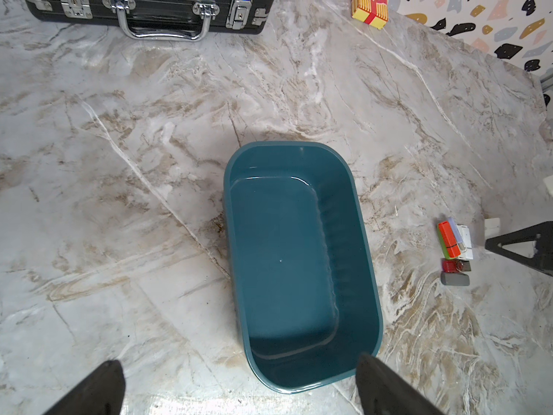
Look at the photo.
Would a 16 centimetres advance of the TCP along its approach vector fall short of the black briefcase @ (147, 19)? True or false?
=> True.
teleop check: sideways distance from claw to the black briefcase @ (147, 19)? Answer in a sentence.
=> The horizontal offset in the image from the tool tip to the black briefcase @ (147, 19) is 117 millimetres left.
